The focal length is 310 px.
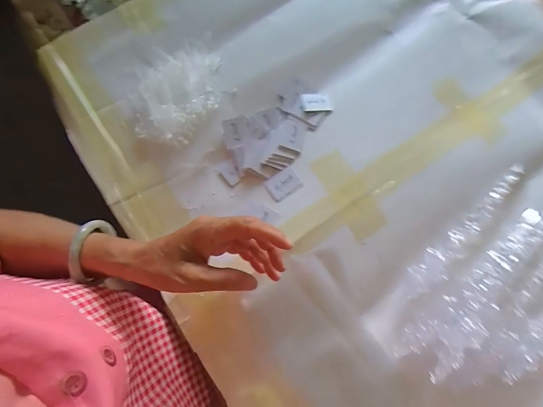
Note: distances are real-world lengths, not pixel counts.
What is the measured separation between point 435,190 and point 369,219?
9.4 cm

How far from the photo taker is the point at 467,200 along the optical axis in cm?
38.7

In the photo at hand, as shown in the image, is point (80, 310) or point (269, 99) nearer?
point (80, 310)

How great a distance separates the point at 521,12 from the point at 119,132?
2.113 ft

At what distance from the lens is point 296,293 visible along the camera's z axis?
1.186 feet

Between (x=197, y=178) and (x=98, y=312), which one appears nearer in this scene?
(x=98, y=312)

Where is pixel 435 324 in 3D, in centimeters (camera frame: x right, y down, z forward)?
(17.8, 13.0, 33.2)

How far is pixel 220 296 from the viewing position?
361 millimetres

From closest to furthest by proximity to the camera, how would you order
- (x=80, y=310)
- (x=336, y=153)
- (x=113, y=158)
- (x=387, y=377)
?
(x=80, y=310) → (x=387, y=377) → (x=336, y=153) → (x=113, y=158)

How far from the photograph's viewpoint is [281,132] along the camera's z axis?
410 millimetres

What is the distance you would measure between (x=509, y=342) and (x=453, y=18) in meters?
0.464

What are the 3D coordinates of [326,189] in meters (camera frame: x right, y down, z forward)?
(0.069, -0.018, 0.388)

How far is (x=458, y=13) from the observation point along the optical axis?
1.610 feet

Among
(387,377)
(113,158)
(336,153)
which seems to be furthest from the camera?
(113,158)

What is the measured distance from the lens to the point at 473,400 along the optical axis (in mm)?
319

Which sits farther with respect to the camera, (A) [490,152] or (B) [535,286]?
(A) [490,152]

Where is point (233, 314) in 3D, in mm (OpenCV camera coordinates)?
(-45, 130, 360)

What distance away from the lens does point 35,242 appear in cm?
32.9

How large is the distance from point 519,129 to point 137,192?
0.528 meters

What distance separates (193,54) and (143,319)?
0.361 meters

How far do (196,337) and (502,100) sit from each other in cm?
52.5

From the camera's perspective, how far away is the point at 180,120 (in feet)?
1.346

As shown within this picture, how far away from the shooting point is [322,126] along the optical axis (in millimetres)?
420
